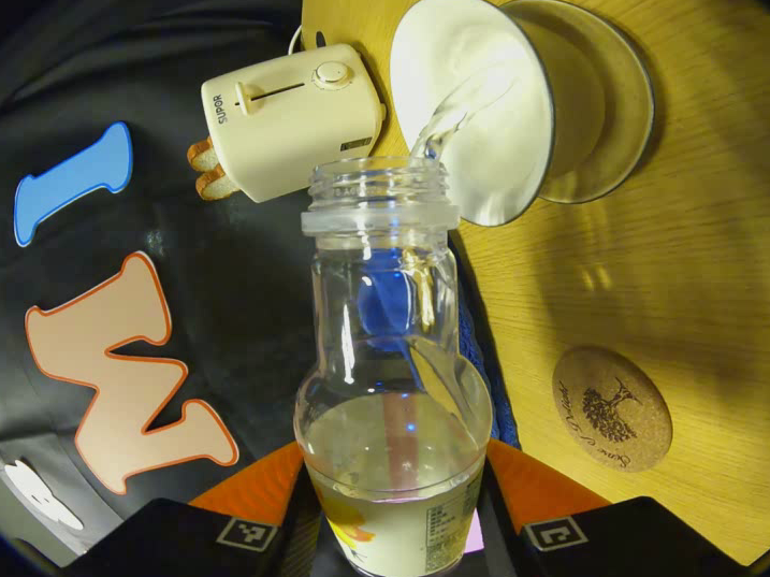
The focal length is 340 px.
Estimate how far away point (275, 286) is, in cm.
46.5
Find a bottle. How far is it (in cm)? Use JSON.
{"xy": [394, 402], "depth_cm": 8.8}
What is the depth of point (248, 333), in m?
0.452
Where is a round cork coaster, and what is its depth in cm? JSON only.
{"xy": [609, 402], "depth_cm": 17.1}
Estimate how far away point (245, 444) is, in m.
0.440
